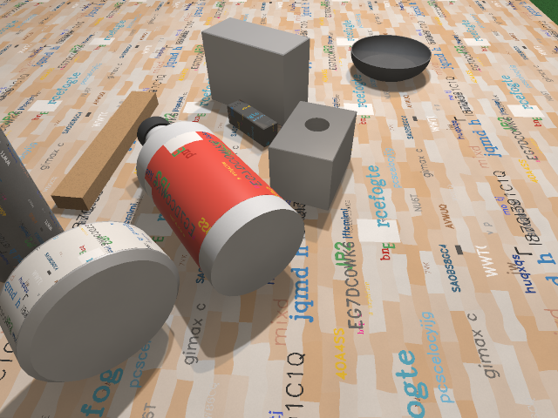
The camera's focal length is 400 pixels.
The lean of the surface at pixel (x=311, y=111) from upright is 90 degrees.
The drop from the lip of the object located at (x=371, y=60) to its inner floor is 20mm.
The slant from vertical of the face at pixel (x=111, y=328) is 0 degrees.
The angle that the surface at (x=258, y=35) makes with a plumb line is 90 degrees.
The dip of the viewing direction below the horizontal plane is 45 degrees.
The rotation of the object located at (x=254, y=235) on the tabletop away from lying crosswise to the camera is 54 degrees.
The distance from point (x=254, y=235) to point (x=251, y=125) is 176mm.
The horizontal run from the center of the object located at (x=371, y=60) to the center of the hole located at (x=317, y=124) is 210mm.
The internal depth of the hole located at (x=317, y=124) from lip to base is 11mm.
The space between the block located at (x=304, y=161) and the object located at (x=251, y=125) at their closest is 23mm.
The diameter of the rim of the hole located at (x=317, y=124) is 20mm.
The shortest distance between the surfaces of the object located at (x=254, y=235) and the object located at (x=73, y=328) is 14mm.
